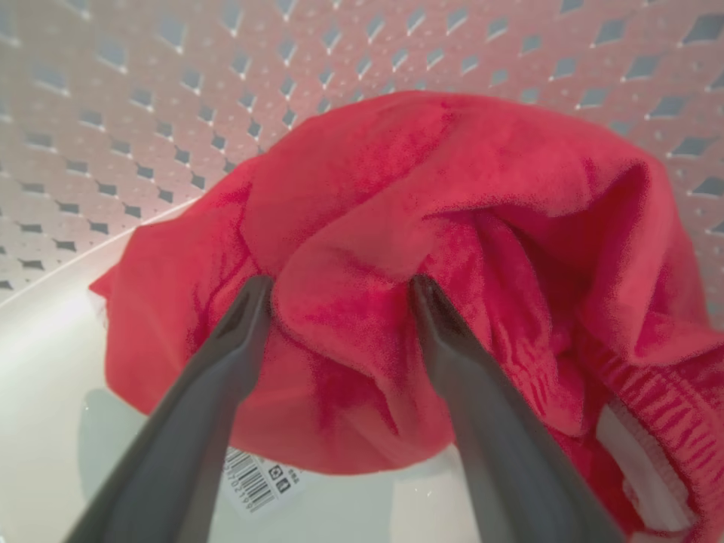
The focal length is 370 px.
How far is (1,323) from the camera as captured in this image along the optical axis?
0.129 meters

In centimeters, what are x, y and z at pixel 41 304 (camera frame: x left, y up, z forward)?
(12.2, -1.3, 13.4)

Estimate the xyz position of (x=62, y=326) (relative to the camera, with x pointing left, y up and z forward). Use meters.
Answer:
(0.119, -0.022, 0.140)

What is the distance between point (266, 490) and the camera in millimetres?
159

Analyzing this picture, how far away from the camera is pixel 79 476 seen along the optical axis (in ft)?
0.477

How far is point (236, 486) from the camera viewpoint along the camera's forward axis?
156 millimetres

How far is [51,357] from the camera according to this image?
0.462 ft

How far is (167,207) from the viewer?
0.429 ft

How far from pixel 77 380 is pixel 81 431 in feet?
0.070

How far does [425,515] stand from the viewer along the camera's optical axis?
0.568 ft

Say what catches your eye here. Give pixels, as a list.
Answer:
- perforated cream basket (23, 151)

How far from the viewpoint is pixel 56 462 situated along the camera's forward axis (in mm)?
144
